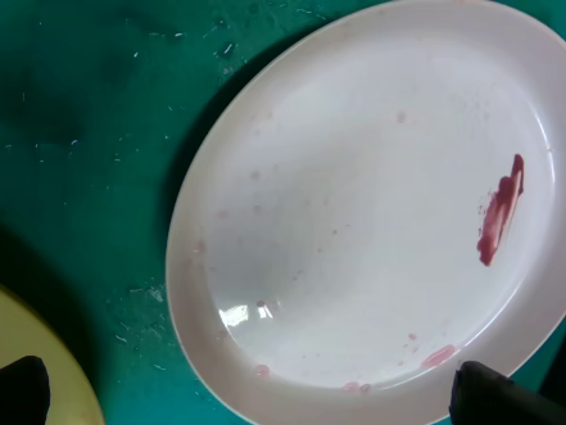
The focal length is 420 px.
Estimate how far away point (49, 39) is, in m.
0.129
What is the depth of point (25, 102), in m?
0.134
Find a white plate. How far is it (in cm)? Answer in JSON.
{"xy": [377, 204], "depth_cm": 17.1}
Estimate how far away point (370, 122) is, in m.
0.157
